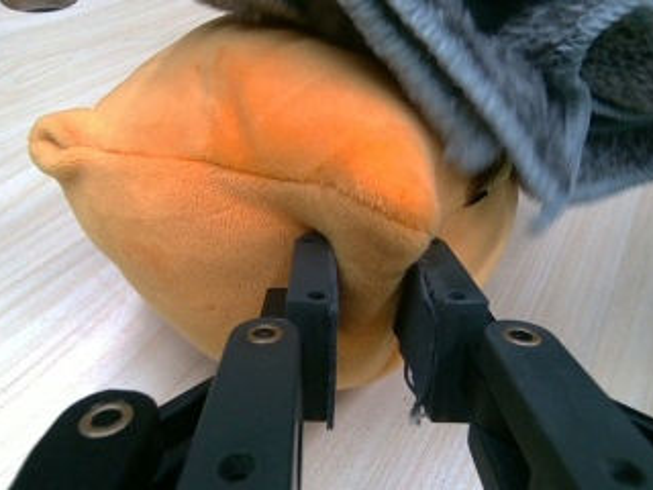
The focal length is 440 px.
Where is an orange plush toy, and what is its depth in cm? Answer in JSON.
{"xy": [243, 192], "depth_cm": 9.5}
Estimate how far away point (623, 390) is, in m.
0.18
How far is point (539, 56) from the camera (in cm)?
9.5
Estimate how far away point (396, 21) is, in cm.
9.3
